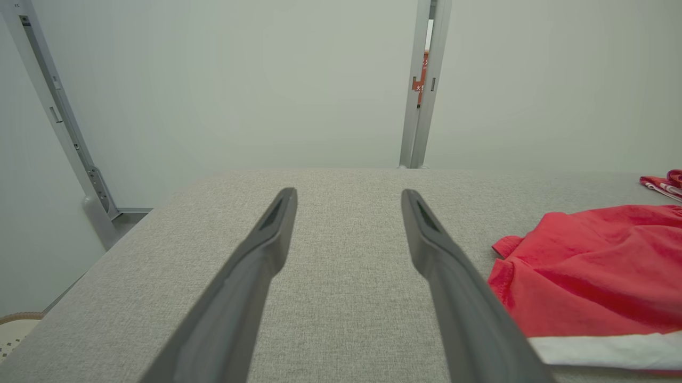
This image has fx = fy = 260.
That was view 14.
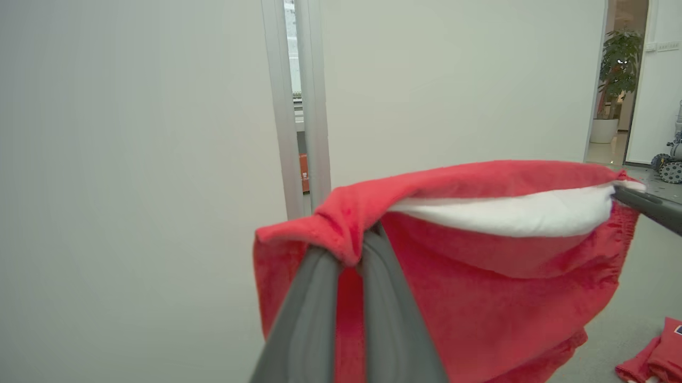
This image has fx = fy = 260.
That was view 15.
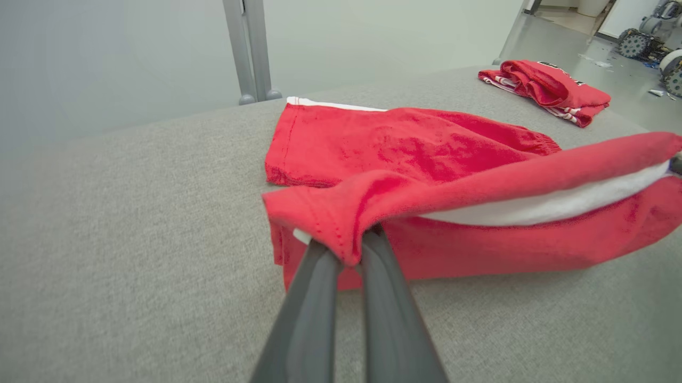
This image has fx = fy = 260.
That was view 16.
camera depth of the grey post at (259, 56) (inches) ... 23.6
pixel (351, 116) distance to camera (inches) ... 12.9
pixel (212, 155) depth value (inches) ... 10.4
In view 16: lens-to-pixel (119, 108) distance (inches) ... 20.4
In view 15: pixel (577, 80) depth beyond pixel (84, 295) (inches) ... 14.9
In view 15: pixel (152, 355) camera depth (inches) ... 15.2
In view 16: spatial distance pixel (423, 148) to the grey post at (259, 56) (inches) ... 19.7
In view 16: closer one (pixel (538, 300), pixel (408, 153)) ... pixel (538, 300)
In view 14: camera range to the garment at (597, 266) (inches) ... 8.2
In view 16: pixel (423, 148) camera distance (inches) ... 10.6
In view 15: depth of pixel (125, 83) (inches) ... 12.2
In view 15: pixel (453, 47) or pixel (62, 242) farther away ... pixel (453, 47)
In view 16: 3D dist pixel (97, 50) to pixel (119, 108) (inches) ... 4.5
